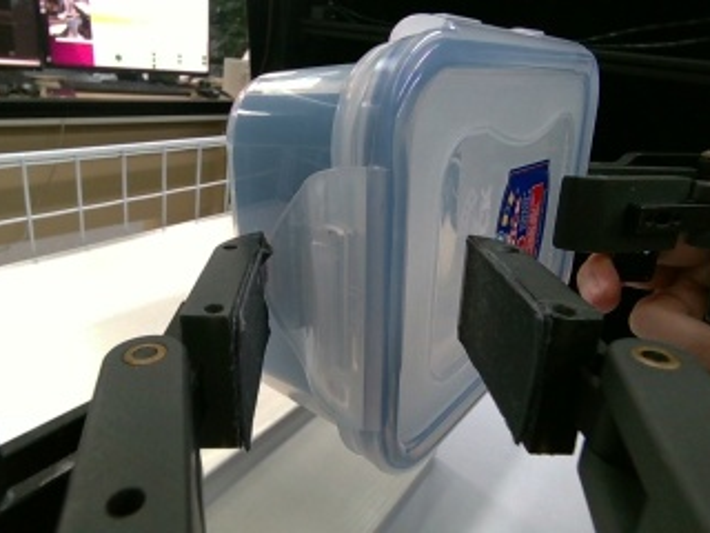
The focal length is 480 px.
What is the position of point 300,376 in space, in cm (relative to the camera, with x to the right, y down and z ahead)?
(-1.5, 2.9, 12.8)

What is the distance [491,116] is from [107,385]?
0.105 m

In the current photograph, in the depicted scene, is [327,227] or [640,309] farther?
[640,309]

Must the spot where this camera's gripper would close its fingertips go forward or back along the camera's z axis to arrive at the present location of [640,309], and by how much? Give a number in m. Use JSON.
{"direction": "forward", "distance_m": 0.108}

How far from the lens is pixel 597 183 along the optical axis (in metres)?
0.150

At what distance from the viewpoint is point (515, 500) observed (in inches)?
15.61

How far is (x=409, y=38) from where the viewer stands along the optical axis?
9.5cm

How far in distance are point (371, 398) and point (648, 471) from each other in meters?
0.060

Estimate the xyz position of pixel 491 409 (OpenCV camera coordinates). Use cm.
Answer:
(13.5, 14.3, 49.2)

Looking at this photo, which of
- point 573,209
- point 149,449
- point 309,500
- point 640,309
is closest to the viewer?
point 149,449

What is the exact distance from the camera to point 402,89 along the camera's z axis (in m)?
0.091

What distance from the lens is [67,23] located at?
1.635 meters

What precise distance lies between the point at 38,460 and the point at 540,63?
0.482 feet

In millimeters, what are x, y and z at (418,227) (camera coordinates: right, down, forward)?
(13, -8, 101)

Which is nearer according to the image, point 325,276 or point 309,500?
point 325,276

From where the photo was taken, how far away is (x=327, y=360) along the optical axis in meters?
0.113

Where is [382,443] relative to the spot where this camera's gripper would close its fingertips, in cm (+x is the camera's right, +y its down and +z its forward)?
(0.5, 4.0, 0.4)

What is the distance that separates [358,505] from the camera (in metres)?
0.355

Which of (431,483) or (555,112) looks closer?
(555,112)

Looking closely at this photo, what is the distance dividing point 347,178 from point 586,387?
5.5 cm

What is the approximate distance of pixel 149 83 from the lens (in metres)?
1.893

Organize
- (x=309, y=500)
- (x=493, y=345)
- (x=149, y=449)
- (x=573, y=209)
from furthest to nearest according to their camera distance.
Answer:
(x=309, y=500) > (x=573, y=209) > (x=493, y=345) > (x=149, y=449)

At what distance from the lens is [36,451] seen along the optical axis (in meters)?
0.061

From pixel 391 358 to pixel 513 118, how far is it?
0.076 metres

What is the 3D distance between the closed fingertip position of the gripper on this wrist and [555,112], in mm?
96

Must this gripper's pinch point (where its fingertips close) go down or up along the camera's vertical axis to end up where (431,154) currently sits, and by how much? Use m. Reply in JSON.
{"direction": "up", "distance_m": 0.025}

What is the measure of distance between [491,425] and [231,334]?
447 mm
